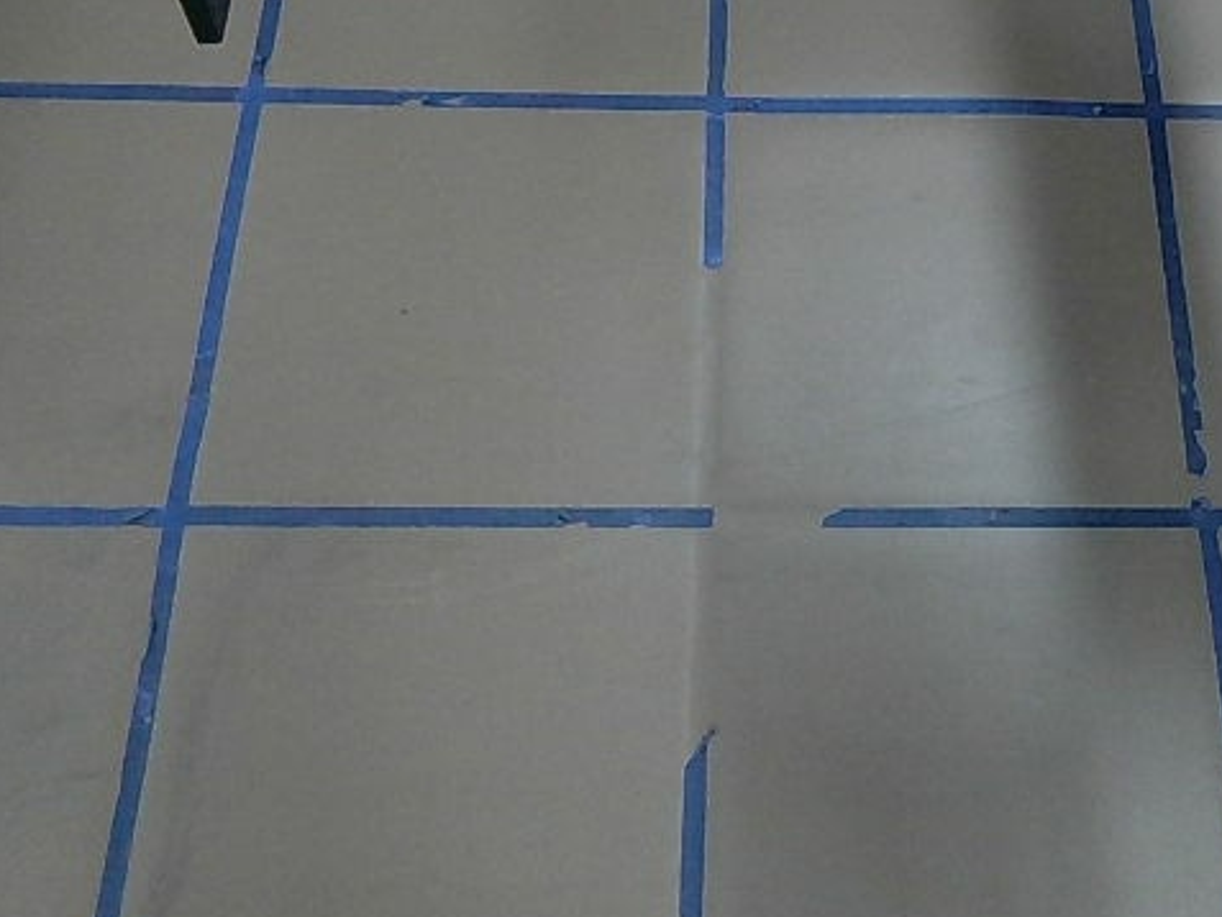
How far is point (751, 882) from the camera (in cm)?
77.1
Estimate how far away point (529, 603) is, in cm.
83.0
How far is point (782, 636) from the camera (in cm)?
82.8
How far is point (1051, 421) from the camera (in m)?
0.882
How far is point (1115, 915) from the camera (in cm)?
77.0
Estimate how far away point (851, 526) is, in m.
0.857
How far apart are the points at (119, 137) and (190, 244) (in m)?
0.081
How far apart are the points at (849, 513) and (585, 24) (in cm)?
32.1
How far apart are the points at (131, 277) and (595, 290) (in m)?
0.234
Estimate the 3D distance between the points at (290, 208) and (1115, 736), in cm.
49.3
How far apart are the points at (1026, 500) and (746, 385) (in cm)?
14.9
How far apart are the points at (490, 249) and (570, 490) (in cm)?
14.1
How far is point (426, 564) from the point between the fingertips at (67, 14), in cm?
35.1
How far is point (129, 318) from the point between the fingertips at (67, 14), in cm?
36.2
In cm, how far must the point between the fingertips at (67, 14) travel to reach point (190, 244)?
36.4
